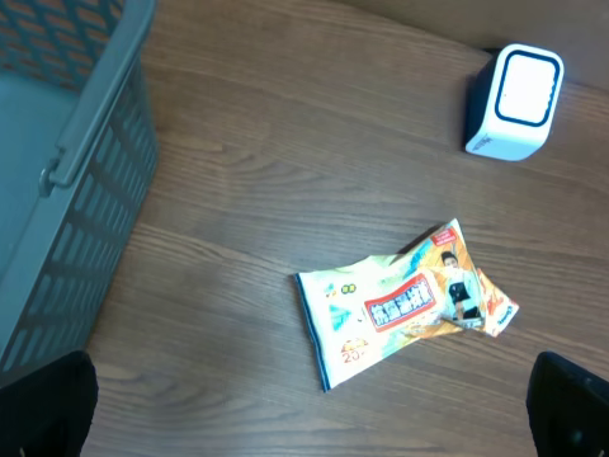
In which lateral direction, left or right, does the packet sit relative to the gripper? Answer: right
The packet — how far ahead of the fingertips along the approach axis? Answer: 317 millimeters
